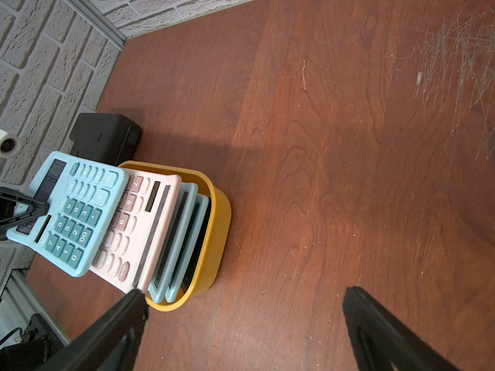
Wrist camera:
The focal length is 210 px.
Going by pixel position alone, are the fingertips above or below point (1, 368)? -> Above
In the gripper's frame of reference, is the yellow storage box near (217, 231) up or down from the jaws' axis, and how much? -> Down 0.079 m
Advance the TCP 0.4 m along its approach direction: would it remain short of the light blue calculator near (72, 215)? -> No
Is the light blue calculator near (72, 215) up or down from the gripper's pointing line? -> Down
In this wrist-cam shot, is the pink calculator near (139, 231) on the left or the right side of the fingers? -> Left
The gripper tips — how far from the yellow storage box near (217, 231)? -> Approximately 0.168 m
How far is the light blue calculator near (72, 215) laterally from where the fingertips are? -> Left 0.220 m
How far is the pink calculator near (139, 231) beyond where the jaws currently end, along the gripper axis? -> Approximately 0.117 m
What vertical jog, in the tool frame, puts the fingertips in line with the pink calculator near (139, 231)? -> Down 0.058 m
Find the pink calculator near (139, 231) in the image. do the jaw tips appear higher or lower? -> Lower
